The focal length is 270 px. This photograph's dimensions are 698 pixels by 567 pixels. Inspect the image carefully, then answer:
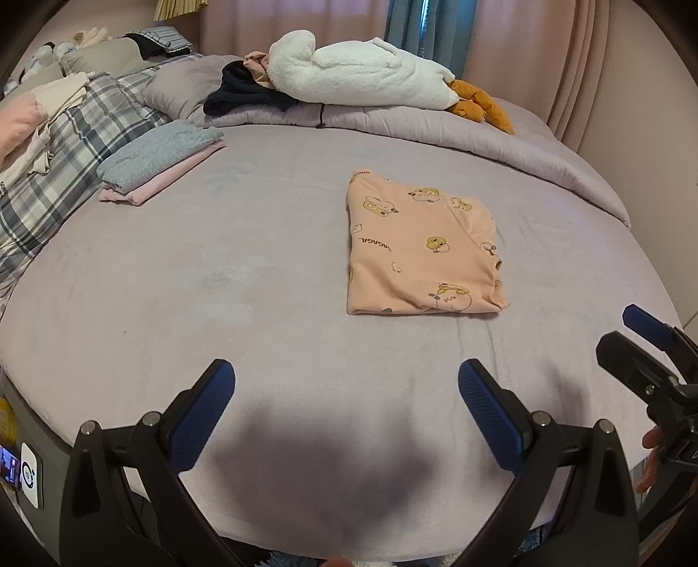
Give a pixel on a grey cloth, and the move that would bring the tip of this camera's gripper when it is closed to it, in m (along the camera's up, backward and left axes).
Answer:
(157, 150), offset (0.291, -0.232, 0.365)

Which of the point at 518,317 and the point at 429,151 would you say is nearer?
the point at 518,317

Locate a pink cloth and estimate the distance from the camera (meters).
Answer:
(158, 184), 0.362 meters

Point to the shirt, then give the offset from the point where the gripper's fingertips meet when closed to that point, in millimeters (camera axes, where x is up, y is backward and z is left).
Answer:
(418,248), offset (75, -158, -76)

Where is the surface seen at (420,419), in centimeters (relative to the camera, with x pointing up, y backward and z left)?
(-10.5, -18.7, -5.5)

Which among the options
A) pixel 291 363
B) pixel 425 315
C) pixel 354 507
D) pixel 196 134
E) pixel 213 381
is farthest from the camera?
pixel 196 134

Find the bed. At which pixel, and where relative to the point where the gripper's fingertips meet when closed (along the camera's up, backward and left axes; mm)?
[217, 284], offset (36, -126, 138)

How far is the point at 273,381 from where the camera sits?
19.8cm

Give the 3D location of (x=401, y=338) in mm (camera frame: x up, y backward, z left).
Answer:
(-48, -236, -46)

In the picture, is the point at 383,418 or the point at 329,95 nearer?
the point at 383,418

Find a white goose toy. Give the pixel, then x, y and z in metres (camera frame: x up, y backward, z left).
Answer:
(358, 80), at (0.460, -0.474, -0.018)

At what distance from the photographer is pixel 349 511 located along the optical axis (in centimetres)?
13.6

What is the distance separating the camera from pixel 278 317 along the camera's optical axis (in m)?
0.239

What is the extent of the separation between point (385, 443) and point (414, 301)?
0.129m

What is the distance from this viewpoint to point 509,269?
31.3 cm

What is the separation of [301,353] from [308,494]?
117mm

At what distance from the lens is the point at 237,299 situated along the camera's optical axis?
0.247 m

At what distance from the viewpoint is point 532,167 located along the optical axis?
0.543 meters

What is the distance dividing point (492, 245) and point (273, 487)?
31.8cm

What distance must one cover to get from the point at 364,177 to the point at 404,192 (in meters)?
0.060

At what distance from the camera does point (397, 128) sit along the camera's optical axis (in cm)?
56.2

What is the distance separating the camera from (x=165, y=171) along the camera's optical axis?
0.374 metres
